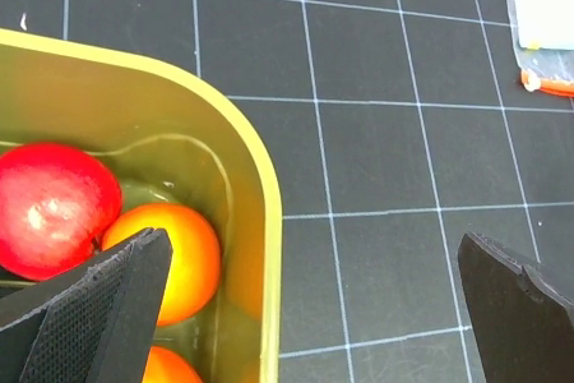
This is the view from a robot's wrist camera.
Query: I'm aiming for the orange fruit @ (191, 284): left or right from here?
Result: left
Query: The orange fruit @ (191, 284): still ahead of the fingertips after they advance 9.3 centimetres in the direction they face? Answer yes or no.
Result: no
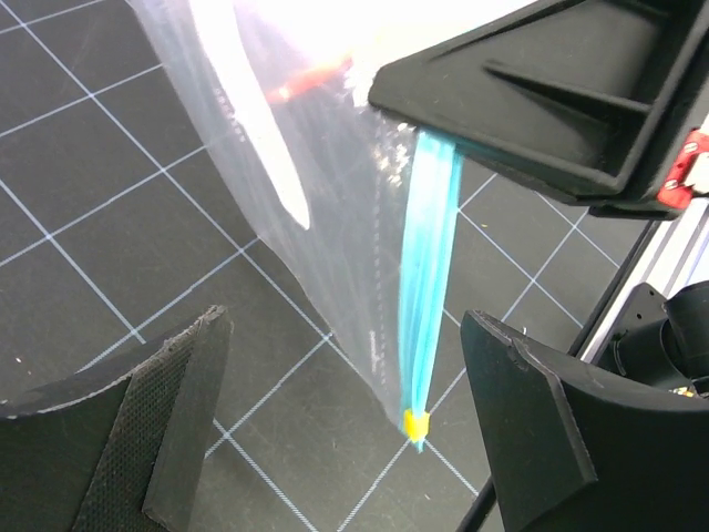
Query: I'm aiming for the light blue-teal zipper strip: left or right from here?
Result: right
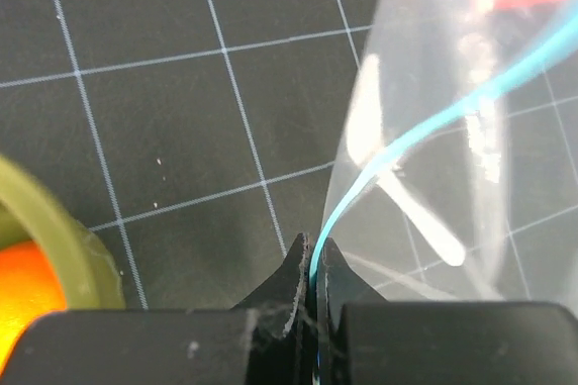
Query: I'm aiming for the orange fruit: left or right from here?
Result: left
